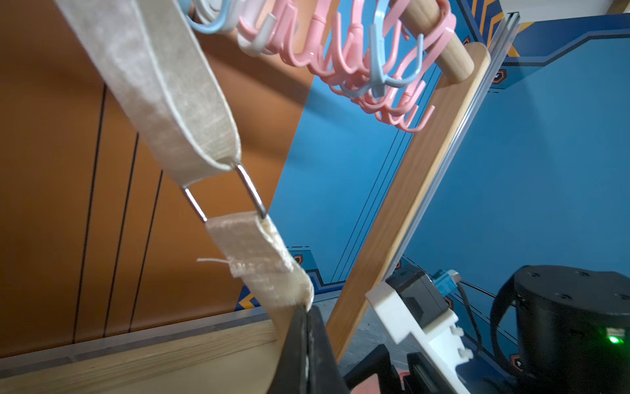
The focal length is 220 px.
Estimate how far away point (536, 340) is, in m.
0.147
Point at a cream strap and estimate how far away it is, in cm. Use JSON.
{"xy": [136, 37], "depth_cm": 6.5}
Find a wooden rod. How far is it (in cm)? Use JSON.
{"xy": [451, 99], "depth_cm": 28.5}
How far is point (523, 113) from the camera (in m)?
0.636
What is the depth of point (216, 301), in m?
0.493
